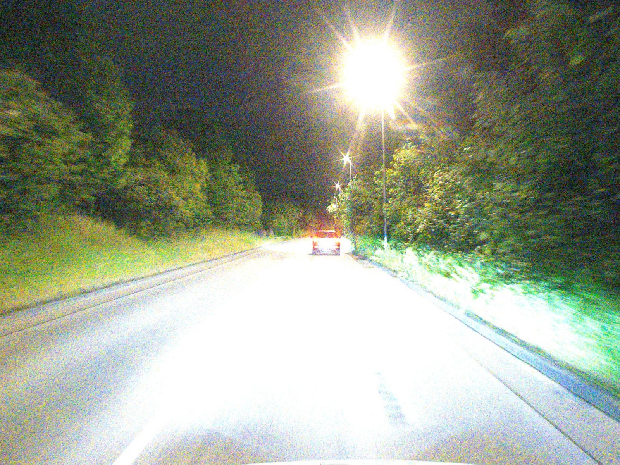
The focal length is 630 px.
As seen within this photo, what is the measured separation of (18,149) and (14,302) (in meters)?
4.21

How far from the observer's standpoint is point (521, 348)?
7723mm

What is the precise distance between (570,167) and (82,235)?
46.1ft

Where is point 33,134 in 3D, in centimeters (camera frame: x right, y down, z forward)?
(-592, -201, 1367)

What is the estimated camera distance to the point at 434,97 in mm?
38847

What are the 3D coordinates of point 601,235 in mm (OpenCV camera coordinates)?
(3571, 32, 7525)

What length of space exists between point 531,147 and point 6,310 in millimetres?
8680

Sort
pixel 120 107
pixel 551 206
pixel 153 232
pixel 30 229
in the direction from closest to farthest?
pixel 551 206 → pixel 30 229 → pixel 120 107 → pixel 153 232

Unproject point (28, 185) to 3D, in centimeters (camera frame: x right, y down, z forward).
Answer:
(-603, -97, 1368)

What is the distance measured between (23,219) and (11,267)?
310 cm

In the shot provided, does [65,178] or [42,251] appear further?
[65,178]

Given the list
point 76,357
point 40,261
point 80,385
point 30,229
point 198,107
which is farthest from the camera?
point 198,107

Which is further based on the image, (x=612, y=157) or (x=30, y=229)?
(x=30, y=229)

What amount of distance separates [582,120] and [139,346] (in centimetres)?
666

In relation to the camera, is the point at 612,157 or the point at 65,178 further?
the point at 65,178

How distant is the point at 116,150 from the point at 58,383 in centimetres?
1256

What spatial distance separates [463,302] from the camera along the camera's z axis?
1116cm

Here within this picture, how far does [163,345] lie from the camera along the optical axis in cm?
846

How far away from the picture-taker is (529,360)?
24.2 ft

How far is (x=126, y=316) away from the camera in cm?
1123

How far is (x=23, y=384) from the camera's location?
624 centimetres

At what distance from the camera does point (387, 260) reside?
24.8 m

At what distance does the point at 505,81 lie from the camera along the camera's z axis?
10.1 metres
